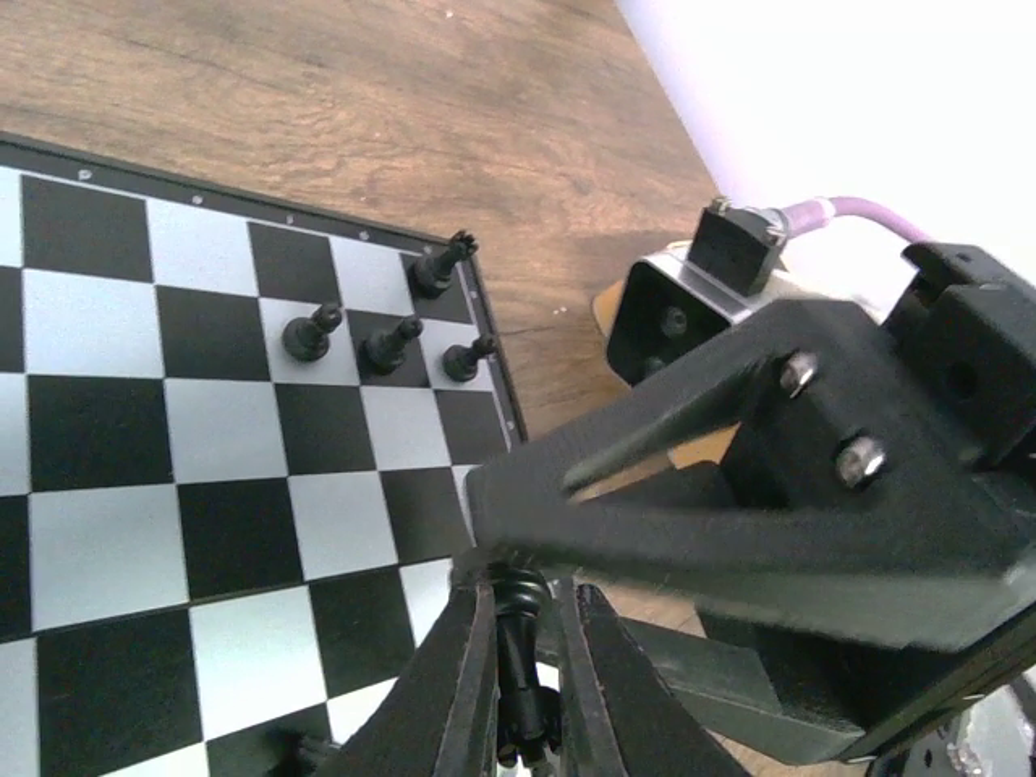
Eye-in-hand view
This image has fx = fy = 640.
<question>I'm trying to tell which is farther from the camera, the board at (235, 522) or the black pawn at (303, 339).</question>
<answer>the black pawn</answer>
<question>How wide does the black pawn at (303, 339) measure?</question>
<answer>approx. 1.3 cm</answer>
